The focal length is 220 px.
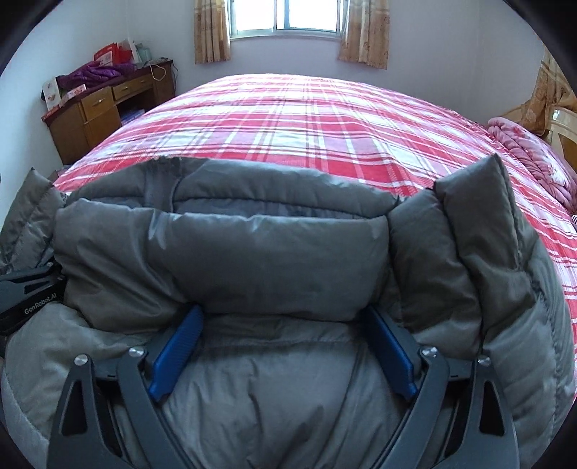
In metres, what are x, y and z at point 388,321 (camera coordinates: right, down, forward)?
(0.048, 0.033, 0.088)

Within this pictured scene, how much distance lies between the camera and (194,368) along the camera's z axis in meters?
0.083

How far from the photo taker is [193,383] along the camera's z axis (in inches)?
2.99

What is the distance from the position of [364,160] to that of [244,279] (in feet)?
0.603

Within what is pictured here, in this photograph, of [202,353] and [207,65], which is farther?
[207,65]

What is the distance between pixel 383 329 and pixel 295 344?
0.134ft

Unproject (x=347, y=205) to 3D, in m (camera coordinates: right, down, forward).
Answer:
(0.038, -0.024, 0.121)

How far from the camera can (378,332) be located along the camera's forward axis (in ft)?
0.288

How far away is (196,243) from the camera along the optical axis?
9.3 centimetres

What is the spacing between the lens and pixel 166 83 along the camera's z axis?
54.44 inches

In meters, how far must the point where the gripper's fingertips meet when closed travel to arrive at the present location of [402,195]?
0.139

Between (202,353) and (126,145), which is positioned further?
(126,145)

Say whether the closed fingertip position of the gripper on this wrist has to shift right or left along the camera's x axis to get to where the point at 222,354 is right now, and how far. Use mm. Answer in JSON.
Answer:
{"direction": "left", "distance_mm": 28}

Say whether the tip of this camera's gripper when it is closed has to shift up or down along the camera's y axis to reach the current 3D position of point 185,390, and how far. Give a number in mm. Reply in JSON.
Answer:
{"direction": "down", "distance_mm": 22}

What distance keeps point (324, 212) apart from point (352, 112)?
338 mm

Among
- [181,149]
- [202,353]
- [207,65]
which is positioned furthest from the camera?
[207,65]

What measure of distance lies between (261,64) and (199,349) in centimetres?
194.9

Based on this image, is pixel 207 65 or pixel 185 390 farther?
pixel 207 65

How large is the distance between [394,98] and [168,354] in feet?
2.923

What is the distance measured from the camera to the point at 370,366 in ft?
0.271

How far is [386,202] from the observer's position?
0.120 metres

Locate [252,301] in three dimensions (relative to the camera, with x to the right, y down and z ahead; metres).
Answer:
(-0.013, 0.024, 0.099)

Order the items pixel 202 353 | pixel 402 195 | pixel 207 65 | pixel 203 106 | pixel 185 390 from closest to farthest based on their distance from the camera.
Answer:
1. pixel 185 390
2. pixel 202 353
3. pixel 402 195
4. pixel 203 106
5. pixel 207 65

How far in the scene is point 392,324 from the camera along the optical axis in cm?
8.6

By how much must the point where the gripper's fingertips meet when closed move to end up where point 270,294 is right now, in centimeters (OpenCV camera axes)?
(-0.6, -1.6, -3.1)

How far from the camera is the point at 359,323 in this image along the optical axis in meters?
0.106

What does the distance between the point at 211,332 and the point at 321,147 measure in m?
0.212
